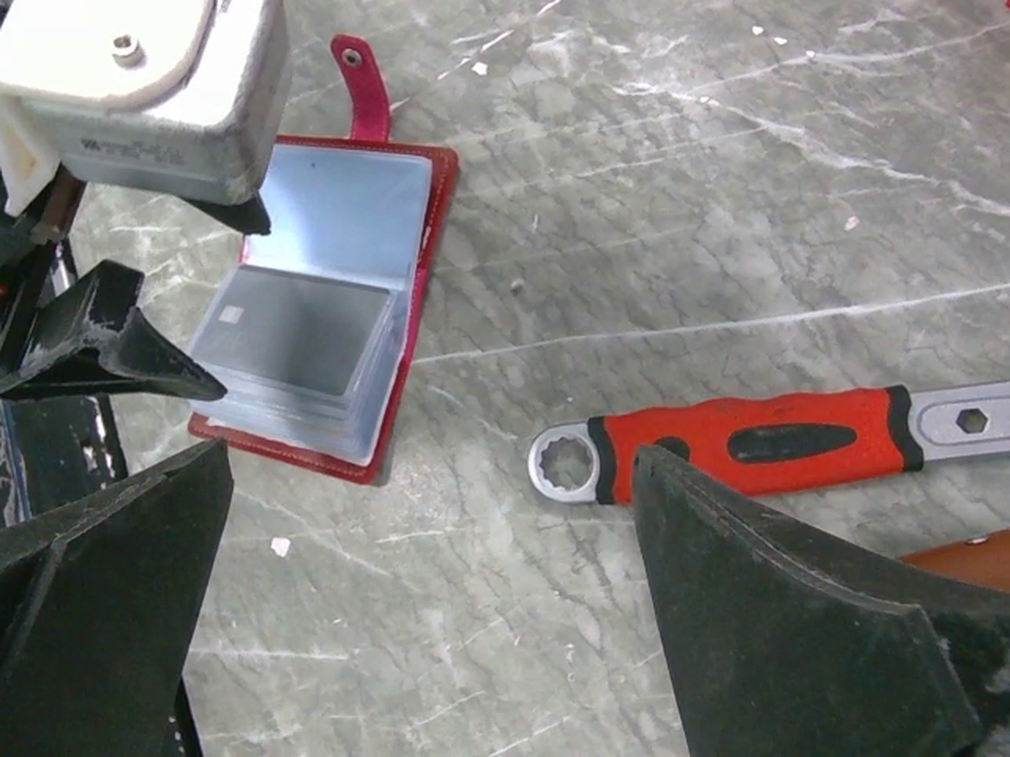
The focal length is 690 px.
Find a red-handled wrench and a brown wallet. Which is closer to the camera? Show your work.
Red-handled wrench: at (791, 442), depth ≈ 23.7 cm
Brown wallet: at (1009, 560), depth ≈ 20.9 cm
Depths: 20.9 < 23.7
Closer: brown wallet
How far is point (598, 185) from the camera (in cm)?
29.5
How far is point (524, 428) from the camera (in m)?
0.287
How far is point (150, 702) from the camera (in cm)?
11.2
